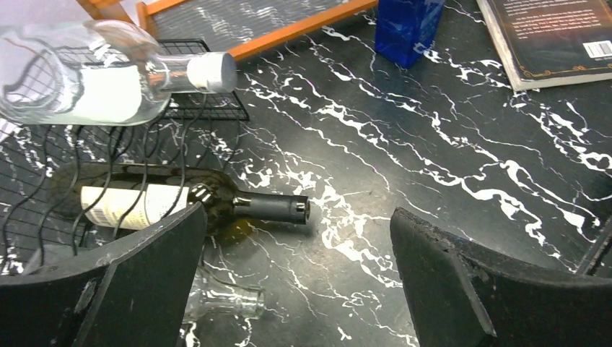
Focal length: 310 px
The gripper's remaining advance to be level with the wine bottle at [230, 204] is 10.2 centimeters.
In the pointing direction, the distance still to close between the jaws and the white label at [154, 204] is 9.6 centimeters.
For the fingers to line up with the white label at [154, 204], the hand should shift 14.4 centimeters left.
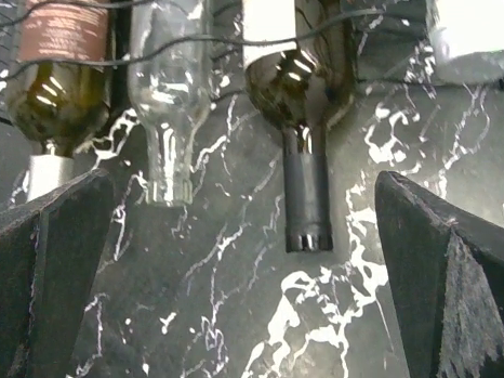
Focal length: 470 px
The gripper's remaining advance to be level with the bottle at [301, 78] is 12.4 centimeters.
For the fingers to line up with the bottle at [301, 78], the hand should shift 3.1 centimeters right.
